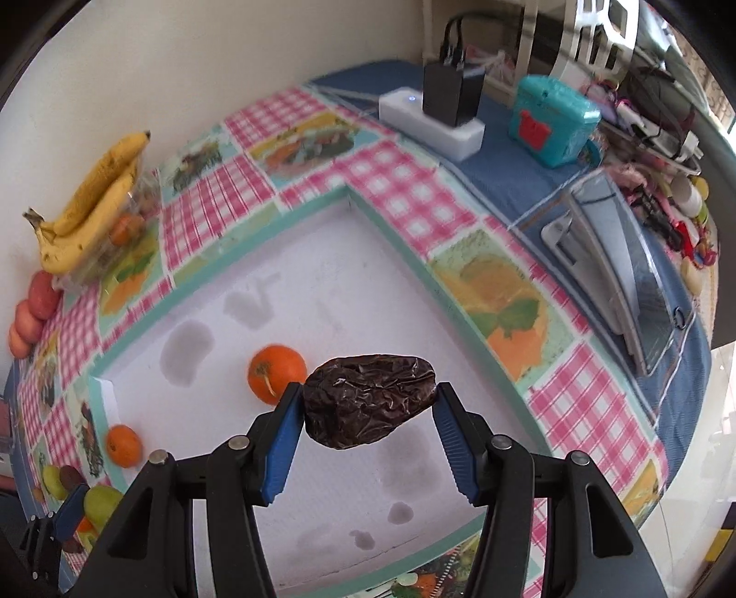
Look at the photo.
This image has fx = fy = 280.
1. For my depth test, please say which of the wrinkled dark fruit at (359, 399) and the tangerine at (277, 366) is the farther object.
The tangerine
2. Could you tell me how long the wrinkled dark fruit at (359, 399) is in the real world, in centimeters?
4.9 centimeters
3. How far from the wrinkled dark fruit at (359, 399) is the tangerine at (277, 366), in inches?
2.7 inches
